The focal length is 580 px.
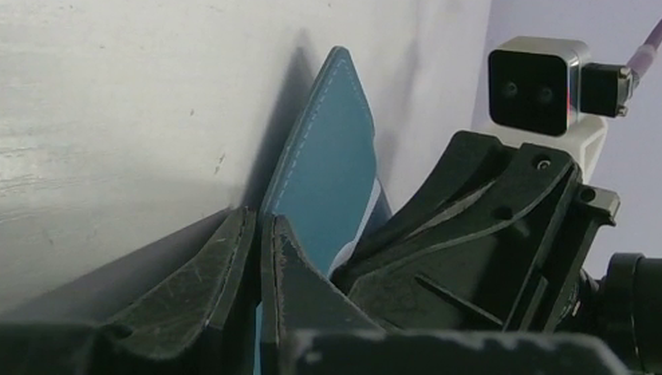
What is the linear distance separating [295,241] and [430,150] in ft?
1.160

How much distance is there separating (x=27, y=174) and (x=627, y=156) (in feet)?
2.532

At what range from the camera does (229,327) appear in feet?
0.277

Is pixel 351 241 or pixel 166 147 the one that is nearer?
pixel 166 147

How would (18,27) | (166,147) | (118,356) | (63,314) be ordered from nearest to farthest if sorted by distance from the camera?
(118,356)
(18,27)
(63,314)
(166,147)

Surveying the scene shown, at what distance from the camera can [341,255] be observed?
0.203 meters

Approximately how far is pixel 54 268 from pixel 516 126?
0.250 m

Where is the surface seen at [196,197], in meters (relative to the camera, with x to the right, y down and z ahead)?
(-0.031, 0.002, 0.130)

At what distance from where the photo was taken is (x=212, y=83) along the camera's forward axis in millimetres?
127

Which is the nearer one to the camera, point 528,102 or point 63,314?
point 63,314

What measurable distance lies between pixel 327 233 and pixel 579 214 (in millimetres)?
126

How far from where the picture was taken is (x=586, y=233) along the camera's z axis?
9.90 inches

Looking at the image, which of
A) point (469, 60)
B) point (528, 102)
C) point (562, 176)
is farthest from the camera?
point (469, 60)

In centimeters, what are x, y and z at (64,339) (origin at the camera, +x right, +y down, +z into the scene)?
(-1.6, 0.9, 3.3)

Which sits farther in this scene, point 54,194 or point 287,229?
point 287,229

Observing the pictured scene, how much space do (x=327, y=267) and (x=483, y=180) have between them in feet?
0.339

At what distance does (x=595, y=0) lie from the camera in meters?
0.717

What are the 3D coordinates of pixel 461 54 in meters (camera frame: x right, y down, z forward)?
(0.118, -0.122, 0.537)

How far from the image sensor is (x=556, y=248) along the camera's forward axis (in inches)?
9.97

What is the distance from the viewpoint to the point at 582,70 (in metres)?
0.274

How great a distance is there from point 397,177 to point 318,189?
0.184 m

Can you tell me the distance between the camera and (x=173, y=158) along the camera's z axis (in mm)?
118

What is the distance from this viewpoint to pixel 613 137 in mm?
737
